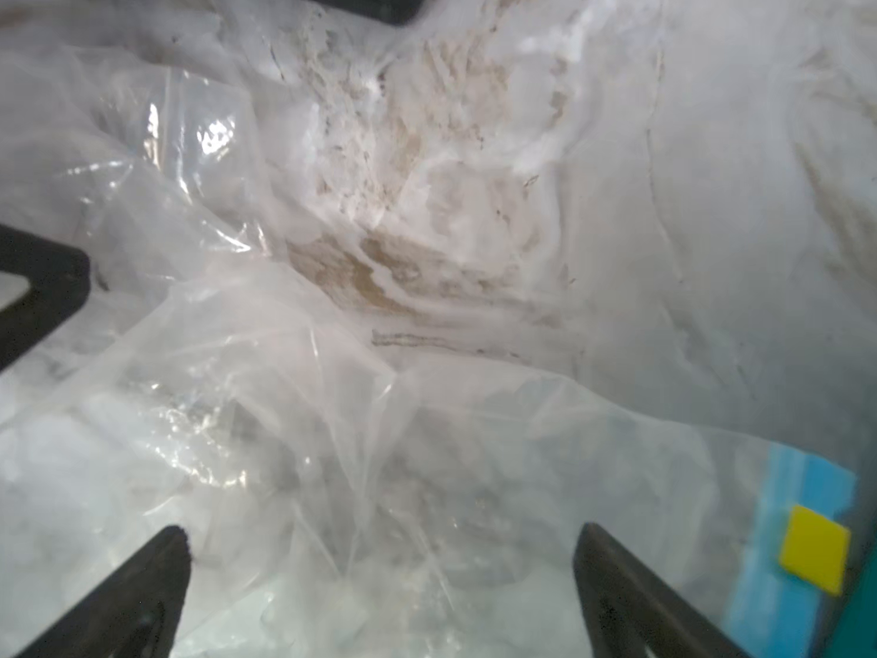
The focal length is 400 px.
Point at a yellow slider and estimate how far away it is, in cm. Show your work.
Pixel: (811, 558)
Endpoints: (802, 579), (831, 521)
Size in pixels = sqrt((831 - 802)^2 + (579 - 521)^2) = 65 px
Actual size: about 2.1 cm
Distance = focal length * actual size / size in pixels = 400 * 2.1 / 65 = 12.9 cm
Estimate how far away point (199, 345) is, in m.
0.135
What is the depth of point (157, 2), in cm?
14.7
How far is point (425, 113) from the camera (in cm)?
14.8
